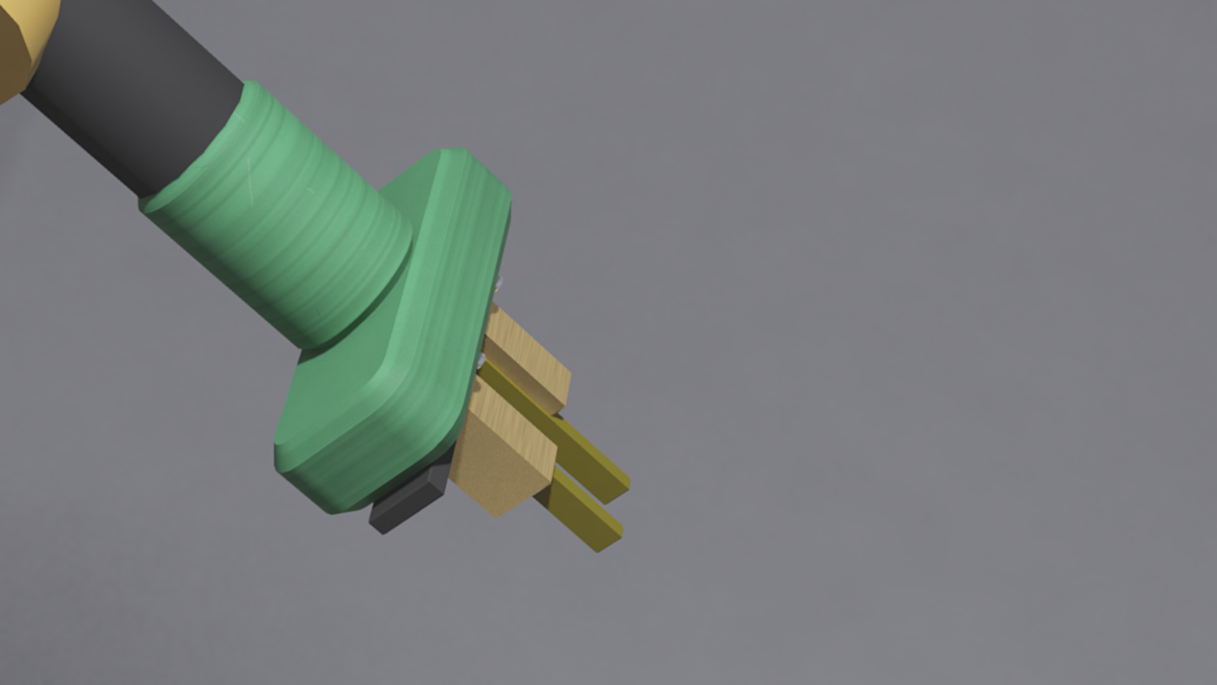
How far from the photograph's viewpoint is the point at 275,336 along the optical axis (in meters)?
2.269

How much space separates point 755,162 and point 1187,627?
553 mm

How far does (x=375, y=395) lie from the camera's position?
68.7 cm

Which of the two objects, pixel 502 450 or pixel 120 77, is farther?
pixel 502 450

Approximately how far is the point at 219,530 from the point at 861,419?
52.7cm

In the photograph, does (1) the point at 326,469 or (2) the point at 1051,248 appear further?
(2) the point at 1051,248

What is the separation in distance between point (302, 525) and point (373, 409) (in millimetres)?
1495

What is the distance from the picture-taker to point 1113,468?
2284 mm

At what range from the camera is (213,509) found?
7.103ft

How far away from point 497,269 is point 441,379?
0.062 m

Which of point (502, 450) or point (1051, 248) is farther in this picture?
point (1051, 248)

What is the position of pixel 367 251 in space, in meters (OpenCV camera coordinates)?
(-0.061, -0.023, 0.713)

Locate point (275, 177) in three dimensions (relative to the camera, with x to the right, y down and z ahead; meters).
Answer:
(-0.083, -0.041, 0.701)

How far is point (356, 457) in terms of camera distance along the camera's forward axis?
2.283 ft

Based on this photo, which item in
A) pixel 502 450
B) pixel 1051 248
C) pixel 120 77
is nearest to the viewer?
pixel 120 77

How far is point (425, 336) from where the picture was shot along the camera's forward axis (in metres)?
0.700

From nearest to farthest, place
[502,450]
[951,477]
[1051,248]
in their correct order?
[502,450], [951,477], [1051,248]

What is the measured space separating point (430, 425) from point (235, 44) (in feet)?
5.916

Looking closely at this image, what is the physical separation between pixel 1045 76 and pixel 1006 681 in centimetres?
63.6

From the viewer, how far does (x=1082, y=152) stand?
2.485 metres

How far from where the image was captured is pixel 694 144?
2.440 m

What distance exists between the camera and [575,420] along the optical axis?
225.3 centimetres

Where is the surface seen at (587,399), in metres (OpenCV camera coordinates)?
(-0.017, 0.046, 2.266)
